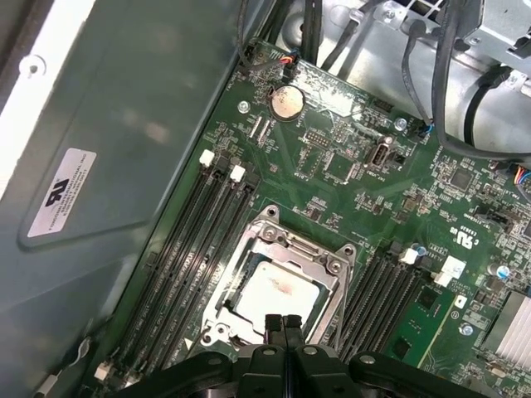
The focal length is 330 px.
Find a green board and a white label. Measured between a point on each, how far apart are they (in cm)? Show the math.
Green board: at (338, 199), depth ≈ 21.2 cm
White label: at (75, 167), depth ≈ 10.3 cm
Gap in the image plane ≈ 10.8 cm
Depth gap = 21.2 - 10.3 = 10.9 cm
Distance = √(gap in the image plane² + depth gap²) = √(10.8² + 10.9²) = 15.3 cm
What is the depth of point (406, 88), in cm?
22.2
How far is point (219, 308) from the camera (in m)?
0.21
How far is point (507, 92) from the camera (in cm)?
22.2
